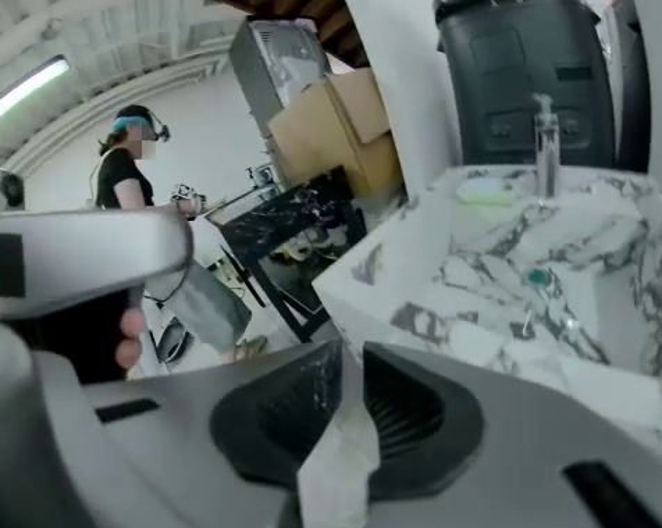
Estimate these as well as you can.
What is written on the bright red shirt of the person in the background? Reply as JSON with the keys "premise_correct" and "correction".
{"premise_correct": false, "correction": "The person's shirt is black, not bright red."}
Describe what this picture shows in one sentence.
A gripper's wide-angle camera looks out over its dark jaws at a marble-patterned sink with a clear pump bottle, while a person wearing head-mounted gear stands at a dark table in the background.
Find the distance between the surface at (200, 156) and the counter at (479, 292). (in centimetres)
Approx. 310.9 cm
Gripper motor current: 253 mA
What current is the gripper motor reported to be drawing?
The gripper motor is drawing 253 mA.
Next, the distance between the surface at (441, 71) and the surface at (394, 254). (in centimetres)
Approx. 105.2 cm
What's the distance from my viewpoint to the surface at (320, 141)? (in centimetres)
Approx. 74.7 cm
